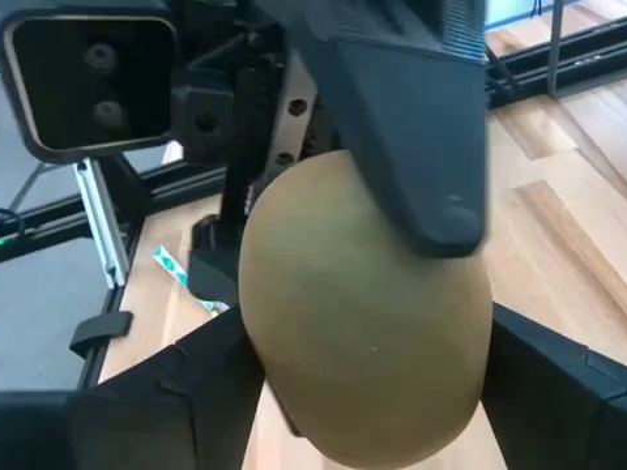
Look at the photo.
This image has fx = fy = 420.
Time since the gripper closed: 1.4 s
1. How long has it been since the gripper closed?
It has been 1.4 s since the gripper closed.
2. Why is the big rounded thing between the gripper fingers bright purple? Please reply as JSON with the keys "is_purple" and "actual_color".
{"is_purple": false, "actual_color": "dull greenish-brown"}
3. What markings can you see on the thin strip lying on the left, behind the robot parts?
Teal and white patches
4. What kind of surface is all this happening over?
It's happening over a light wood-look tabletop with plank-like patches.
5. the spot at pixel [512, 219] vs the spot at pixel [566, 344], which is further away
The spot at pixel [512, 219].
